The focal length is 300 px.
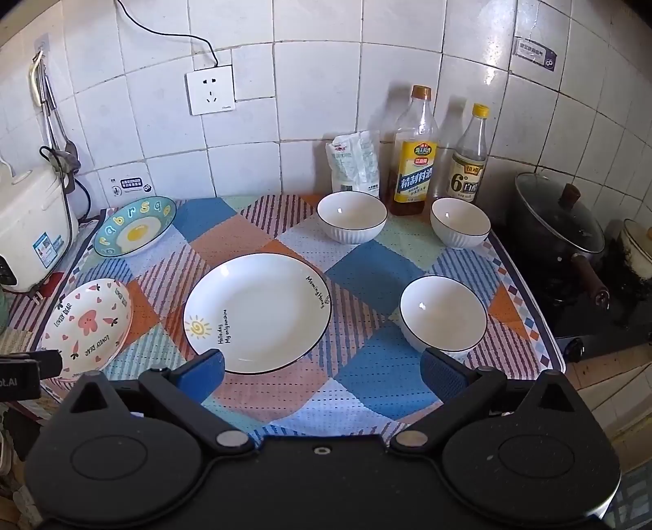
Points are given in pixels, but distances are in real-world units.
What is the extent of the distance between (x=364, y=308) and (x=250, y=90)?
17.15 inches

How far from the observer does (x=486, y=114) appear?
44.0 centimetres

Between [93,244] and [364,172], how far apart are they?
614 mm

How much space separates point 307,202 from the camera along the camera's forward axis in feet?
2.033

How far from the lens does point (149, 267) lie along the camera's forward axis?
487mm

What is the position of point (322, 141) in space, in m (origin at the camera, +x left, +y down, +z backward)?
(0.004, -0.279, -0.549)

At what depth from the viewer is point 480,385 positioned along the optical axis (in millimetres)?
77

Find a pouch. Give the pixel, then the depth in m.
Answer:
(355,163), 0.543 m

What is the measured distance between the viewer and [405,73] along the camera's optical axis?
0.442 metres

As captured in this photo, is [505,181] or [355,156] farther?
[505,181]

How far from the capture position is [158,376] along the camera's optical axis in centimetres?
8.0

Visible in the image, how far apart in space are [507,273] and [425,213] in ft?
0.705

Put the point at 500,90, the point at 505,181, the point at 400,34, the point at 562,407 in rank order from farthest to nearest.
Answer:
the point at 505,181, the point at 500,90, the point at 400,34, the point at 562,407

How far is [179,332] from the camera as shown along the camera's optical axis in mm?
399

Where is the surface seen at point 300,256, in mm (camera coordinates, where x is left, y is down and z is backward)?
(41, -44, -507)

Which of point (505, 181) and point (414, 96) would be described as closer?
point (414, 96)

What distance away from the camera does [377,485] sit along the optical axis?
0.147 ft

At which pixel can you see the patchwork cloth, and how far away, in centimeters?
(359, 391), 34.9 centimeters

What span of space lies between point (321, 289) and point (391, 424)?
20.3cm
